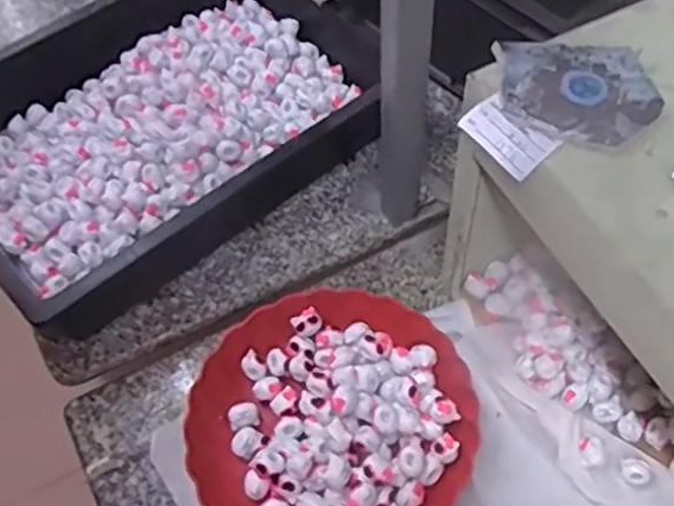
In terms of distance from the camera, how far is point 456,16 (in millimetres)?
782

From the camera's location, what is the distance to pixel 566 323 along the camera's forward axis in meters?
0.659

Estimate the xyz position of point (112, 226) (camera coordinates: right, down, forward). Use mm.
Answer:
(-223, -26, 767)

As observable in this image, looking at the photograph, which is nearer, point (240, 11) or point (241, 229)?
point (241, 229)

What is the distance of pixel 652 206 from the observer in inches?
17.37

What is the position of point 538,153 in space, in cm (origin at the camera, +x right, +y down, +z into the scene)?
(13.0, -6.4, 47.5)

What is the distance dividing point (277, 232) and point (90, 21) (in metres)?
0.338

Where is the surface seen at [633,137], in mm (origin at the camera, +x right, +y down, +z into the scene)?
(189, -74, 466)

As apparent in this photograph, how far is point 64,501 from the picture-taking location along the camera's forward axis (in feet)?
4.940

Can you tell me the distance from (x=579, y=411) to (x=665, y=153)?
27.9 centimetres

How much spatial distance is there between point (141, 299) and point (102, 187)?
12.6 cm

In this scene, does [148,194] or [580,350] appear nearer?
[580,350]

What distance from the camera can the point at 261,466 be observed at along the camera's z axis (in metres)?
0.629

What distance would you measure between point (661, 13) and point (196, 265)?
1.620ft

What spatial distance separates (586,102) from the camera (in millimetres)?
482

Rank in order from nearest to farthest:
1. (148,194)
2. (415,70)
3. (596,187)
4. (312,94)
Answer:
(596,187) < (415,70) < (148,194) < (312,94)

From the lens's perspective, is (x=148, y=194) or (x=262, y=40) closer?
(x=148, y=194)

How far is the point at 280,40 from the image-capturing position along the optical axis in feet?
2.960

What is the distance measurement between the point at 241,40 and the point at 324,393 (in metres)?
0.447

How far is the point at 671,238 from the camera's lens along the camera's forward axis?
429 millimetres

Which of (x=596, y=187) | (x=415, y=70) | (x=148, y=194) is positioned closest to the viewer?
(x=596, y=187)

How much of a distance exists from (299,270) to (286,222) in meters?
0.061

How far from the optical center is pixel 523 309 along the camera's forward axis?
2.267ft
